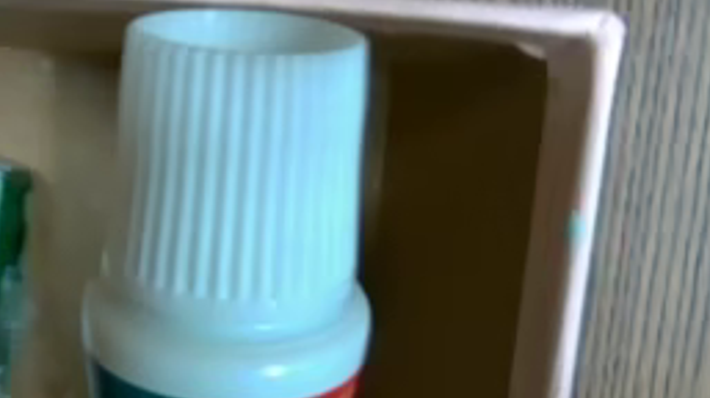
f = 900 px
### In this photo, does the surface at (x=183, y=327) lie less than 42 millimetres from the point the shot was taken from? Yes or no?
No.

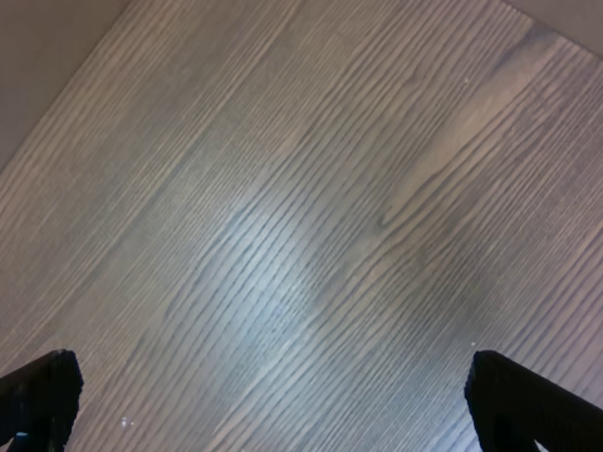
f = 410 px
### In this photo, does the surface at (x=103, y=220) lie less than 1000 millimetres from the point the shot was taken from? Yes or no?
Yes.

